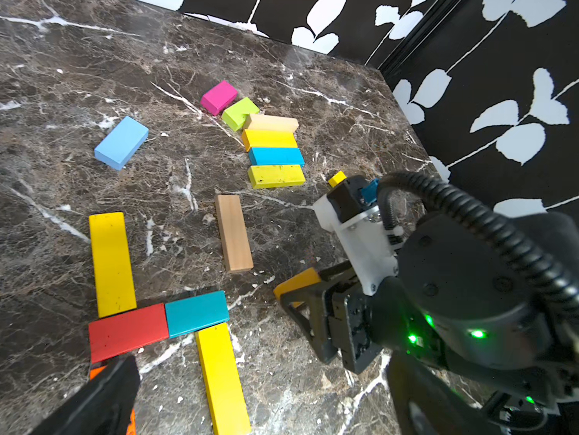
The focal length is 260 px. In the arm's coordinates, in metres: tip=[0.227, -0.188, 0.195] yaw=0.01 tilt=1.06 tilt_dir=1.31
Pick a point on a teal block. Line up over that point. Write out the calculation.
Teal block: at (192, 314)
Going straight down, the gripper lands at: (172, 373)
Gap right in the picture: about 0.008 m
Gap up in the picture: about 0.047 m
Picture right, in the arm's axes = (cos(yaw), sin(yaw)) = (cos(0.01), sin(0.01)) = (1.000, 0.010)
Picture up, in the arm's axes = (-sin(yaw), cos(yaw)) = (-0.010, 1.000)
Move = gap right * picture right + gap up * picture up = 0.008 * (1.000, 0.010) + 0.047 * (-0.010, 1.000) = (0.008, 0.047) m
New position = tip + move = (0.227, -0.188) + (0.008, 0.047) = (0.235, -0.141) m
Distance to move = sqrt(0.008^2 + 0.047^2) = 0.048 m
Lined up before moving (within 0.02 m)? 0.048 >= 0.02, so no
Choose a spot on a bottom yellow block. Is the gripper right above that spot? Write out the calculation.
Bottom yellow block: at (228, 410)
Going straight down, the gripper lands at: (172, 373)
Gap right in the picture: about 0.051 m
Gap up in the picture: about -0.028 m
Picture right, in the arm's axes = (cos(yaw), sin(yaw)) = (cos(0.01), sin(0.01)) = (1.000, 0.010)
Picture up, in the arm's axes = (-sin(yaw), cos(yaw)) = (-0.010, 1.000)
Move = gap right * picture right + gap up * picture up = 0.051 * (1.000, 0.010) + (-0.028) * (-0.010, 1.000) = (0.051, -0.027) m
New position = tip + move = (0.227, -0.188) + (0.051, -0.027) = (0.278, -0.215) m
Distance to move = sqrt(0.051^2 + (-0.027)^2) = 0.058 m
Lined up (within 0.02 m)? 0.058 >= 0.02, so no
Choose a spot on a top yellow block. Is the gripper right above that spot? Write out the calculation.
Top yellow block: at (115, 299)
Going straight down, the gripper lands at: (172, 373)
Gap right in the picture: about -0.060 m
Gap up in the picture: about 0.053 m
Picture right, in the arm's axes = (cos(yaw), sin(yaw)) = (cos(0.01), sin(0.01)) = (1.000, 0.010)
Picture up, in the arm's axes = (-sin(yaw), cos(yaw)) = (-0.010, 1.000)
Move = gap right * picture right + gap up * picture up = -0.060 * (1.000, 0.010) + 0.053 * (-0.010, 1.000) = (-0.061, 0.052) m
New position = tip + move = (0.227, -0.188) + (-0.061, 0.052) = (0.166, -0.136) m
Distance to move = sqrt((-0.061)^2 + 0.052^2) = 0.080 m
Lined up (within 0.02 m)? 0.080 >= 0.02, so no
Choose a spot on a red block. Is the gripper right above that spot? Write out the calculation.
Red block: at (120, 333)
Going straight down, the gripper lands at: (172, 373)
Gap right in the picture: about -0.051 m
Gap up in the picture: about 0.028 m
Picture right, in the arm's axes = (cos(yaw), sin(yaw)) = (cos(0.01), sin(0.01)) = (1.000, 0.010)
Picture up, in the arm's axes = (-sin(yaw), cos(yaw)) = (-0.010, 1.000)
Move = gap right * picture right + gap up * picture up = -0.051 * (1.000, 0.010) + 0.028 * (-0.010, 1.000) = (-0.051, 0.027) m
New position = tip + move = (0.227, -0.188) + (-0.051, 0.027) = (0.176, -0.161) m
Distance to move = sqrt((-0.051)^2 + 0.027^2) = 0.058 m
Lined up (within 0.02 m)? 0.058 >= 0.02, so no
